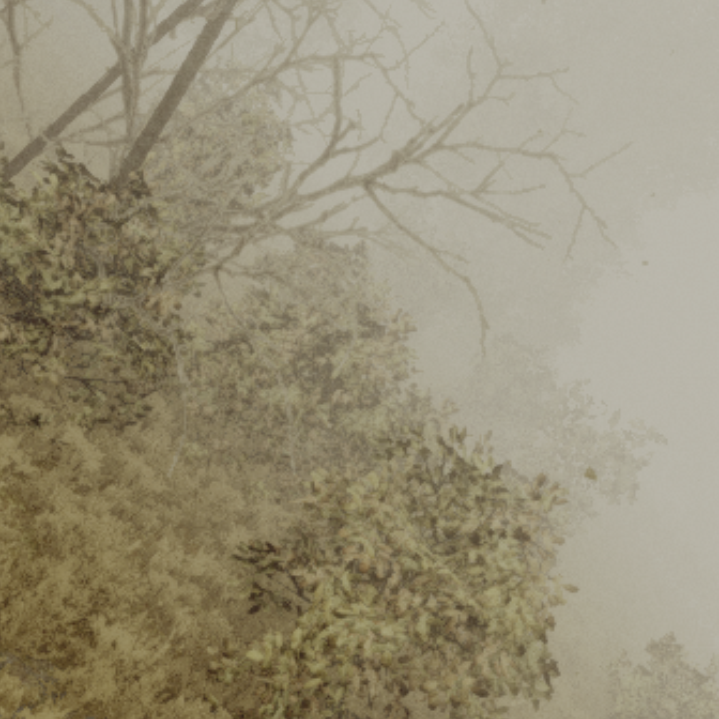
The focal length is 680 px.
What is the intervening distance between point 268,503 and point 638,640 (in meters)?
13.1

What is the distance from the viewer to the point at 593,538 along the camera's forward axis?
23.6 m

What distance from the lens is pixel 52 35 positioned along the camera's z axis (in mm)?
22115

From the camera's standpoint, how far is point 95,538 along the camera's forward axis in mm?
5837

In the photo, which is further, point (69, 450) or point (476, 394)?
point (476, 394)

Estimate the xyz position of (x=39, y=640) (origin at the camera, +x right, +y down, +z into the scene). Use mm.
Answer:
(-2377, 2109, 4858)

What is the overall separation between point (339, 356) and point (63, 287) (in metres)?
3.47

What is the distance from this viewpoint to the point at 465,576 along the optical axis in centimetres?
601

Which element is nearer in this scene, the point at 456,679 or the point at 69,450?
the point at 456,679

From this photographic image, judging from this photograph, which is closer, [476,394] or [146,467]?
[146,467]

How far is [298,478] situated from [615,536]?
73.4 ft

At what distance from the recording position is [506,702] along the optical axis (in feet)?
28.9

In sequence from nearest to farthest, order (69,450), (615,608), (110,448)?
(69,450) < (110,448) < (615,608)

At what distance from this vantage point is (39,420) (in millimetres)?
6927

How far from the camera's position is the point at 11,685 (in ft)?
14.2

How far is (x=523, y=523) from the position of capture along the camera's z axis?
18.7ft

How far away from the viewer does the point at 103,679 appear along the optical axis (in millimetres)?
4619

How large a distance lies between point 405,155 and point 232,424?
14.4 feet

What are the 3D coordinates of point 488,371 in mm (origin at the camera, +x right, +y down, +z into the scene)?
(3978, 524, 21083)

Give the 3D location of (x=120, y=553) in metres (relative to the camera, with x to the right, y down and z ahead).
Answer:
(-2.18, 1.80, 6.10)

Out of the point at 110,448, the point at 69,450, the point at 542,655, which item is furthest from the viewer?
the point at 110,448

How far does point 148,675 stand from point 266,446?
15.1ft

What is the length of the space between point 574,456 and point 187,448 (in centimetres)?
1194
